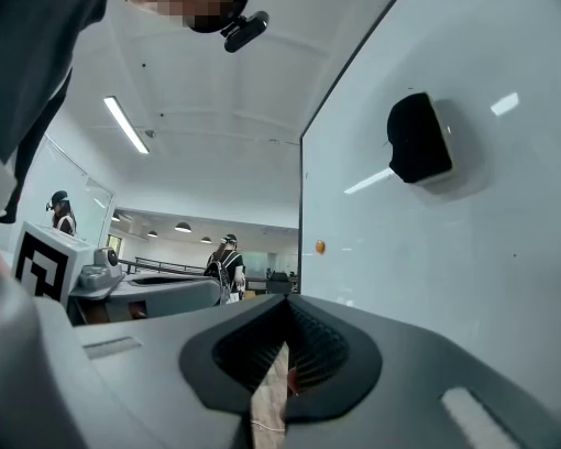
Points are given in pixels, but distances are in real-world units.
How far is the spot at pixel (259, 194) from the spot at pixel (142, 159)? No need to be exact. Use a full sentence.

The distance from the spot at pixel (259, 194) to the spot at pixel (142, 159) is 337 centimeters.

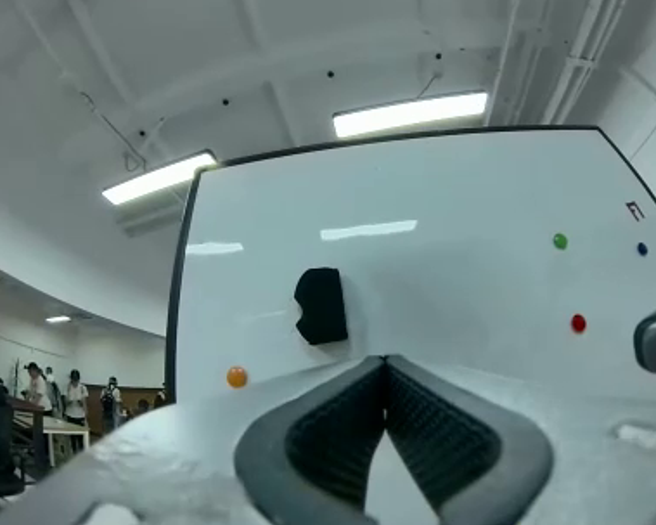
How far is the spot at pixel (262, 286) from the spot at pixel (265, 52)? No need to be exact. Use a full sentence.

The distance from the spot at pixel (262, 286) to the spot at pixel (265, 52) is 241 centimeters.

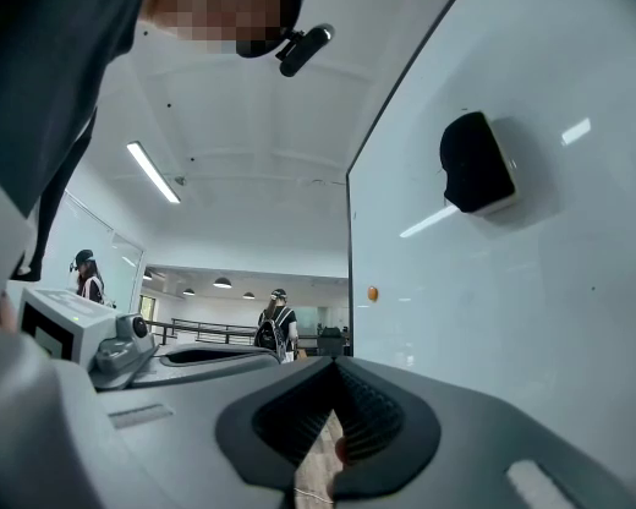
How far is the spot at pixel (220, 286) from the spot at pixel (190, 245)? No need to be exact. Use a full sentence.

The distance from the spot at pixel (220, 286) to the spot at pixel (190, 245) is 189 centimeters.

